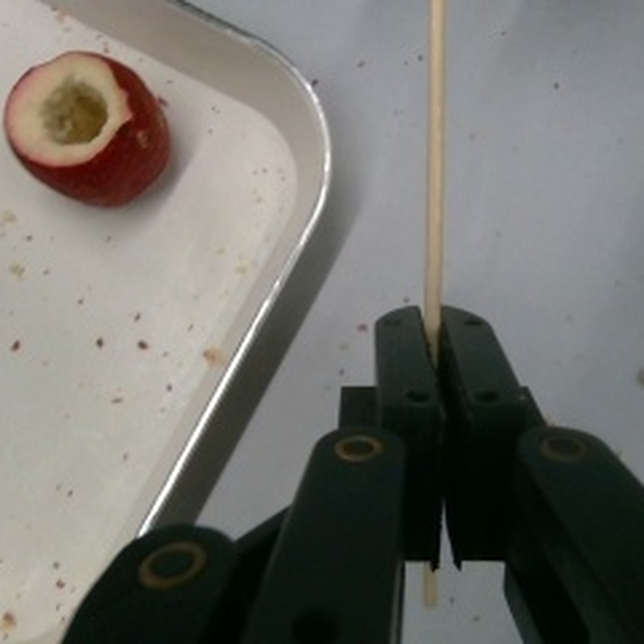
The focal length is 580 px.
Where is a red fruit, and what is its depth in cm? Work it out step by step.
Position in the image: (84, 122)
Opposite edges: (38, 178), (139, 77)
Size in pixels = √((139 - 38)² + (178 - 77)²) = 143 px
Actual size ≈ 2.9 cm
Depth = focal length × actual size / size in pixels = 580 × 2.9 / 143 = 11.8 cm
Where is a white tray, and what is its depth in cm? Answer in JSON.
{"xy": [22, 355], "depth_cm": 13.0}
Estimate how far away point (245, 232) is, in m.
0.134
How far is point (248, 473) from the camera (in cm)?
13.1
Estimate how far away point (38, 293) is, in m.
0.131
